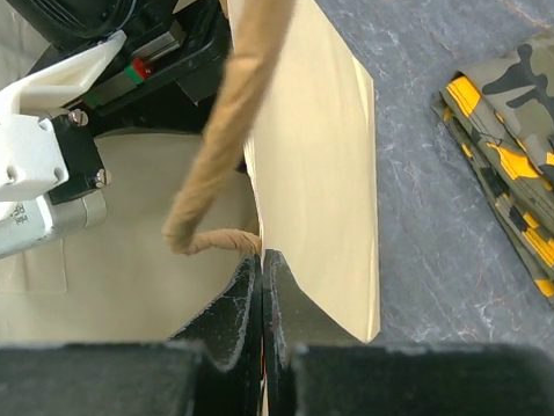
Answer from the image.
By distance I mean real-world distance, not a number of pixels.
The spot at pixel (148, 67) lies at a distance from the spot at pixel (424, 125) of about 386 millimeters.
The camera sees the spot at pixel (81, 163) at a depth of 125 millimeters.
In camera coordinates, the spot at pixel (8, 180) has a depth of 106 millimeters.
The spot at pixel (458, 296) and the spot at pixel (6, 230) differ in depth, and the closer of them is the spot at pixel (6, 230).
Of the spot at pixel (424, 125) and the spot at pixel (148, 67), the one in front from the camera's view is the spot at pixel (148, 67).
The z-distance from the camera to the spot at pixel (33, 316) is 236 millimeters.
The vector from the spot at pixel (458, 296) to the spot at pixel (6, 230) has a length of 408 millimeters.
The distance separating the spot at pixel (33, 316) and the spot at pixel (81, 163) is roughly 150 millimeters.
